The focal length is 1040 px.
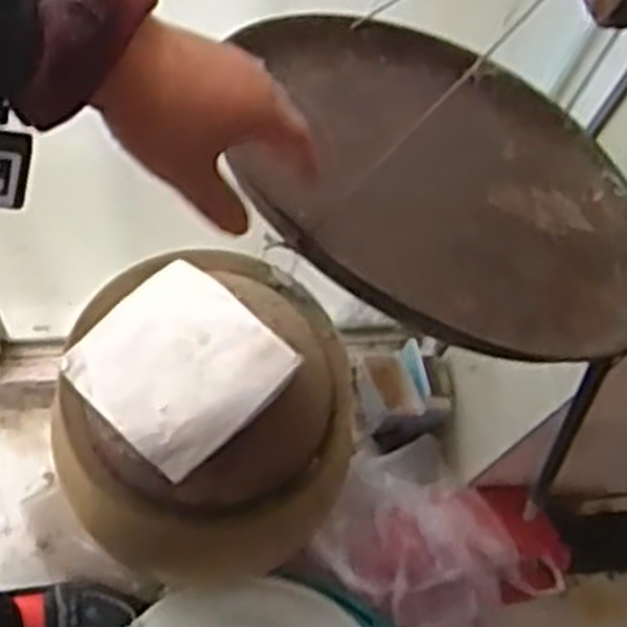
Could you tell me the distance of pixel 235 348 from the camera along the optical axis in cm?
85.2

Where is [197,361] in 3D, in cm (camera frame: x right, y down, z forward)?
(-9.5, 3.8, 84.8)

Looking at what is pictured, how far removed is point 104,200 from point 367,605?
508 mm

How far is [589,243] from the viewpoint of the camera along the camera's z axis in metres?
0.674

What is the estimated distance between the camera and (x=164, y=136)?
40.0 centimetres

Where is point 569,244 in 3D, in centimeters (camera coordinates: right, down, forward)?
(15.9, -4.4, 66.6)

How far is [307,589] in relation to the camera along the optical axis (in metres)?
1.139

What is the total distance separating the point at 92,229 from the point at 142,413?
0.339 m

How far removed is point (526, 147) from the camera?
28.29 inches

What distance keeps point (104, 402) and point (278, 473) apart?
6.71 inches

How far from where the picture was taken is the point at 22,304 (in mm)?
1209

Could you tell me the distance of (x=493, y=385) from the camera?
1076 millimetres

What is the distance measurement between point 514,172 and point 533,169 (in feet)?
0.053

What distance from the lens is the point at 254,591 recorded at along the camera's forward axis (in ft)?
3.727

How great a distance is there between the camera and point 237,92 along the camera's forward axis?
16.57 inches

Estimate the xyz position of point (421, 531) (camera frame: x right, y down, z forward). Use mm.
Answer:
(111, 226, 1137)
